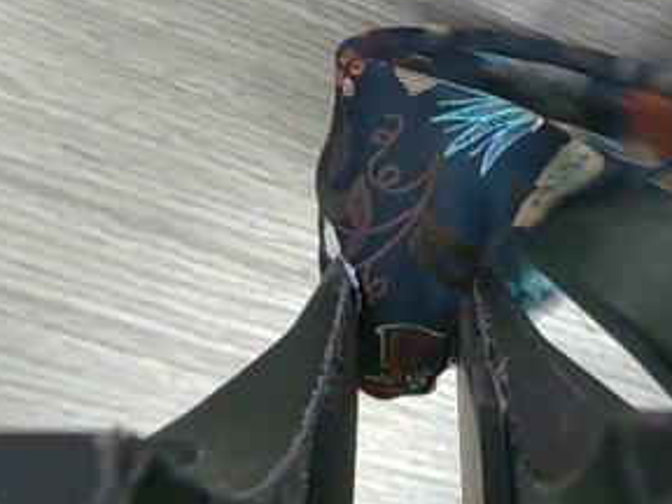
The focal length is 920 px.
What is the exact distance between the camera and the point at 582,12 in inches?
7.37

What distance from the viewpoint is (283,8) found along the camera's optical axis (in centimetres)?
18.4

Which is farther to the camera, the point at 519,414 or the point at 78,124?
the point at 78,124

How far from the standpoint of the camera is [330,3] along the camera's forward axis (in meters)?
0.184

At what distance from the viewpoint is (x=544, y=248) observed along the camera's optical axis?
0.538 ft

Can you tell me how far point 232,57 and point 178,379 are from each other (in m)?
0.077

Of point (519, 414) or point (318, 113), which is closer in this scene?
point (519, 414)

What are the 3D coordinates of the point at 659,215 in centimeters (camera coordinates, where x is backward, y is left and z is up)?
(-15.2, -5.5, 0.6)

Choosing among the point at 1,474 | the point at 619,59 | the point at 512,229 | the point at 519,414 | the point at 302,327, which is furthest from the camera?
the point at 619,59

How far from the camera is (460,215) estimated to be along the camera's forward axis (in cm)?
14.4

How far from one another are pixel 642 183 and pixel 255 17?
3.30 inches

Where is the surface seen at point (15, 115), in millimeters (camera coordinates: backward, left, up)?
(-191, 64, 28)

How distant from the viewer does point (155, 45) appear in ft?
0.611

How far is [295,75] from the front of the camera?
0.190 meters

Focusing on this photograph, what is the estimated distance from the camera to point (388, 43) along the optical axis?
0.171 meters

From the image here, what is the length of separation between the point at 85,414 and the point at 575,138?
129 mm

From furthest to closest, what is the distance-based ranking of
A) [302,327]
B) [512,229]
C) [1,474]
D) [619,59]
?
[619,59] > [512,229] > [302,327] > [1,474]

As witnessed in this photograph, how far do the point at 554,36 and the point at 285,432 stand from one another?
132 mm

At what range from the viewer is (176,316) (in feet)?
0.695

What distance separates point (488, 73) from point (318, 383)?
0.310 feet

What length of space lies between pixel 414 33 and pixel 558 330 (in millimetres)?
83

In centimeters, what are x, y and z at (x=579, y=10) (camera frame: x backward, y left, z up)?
(-18.7, -5.2, 5.1)

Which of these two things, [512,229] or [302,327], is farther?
[512,229]
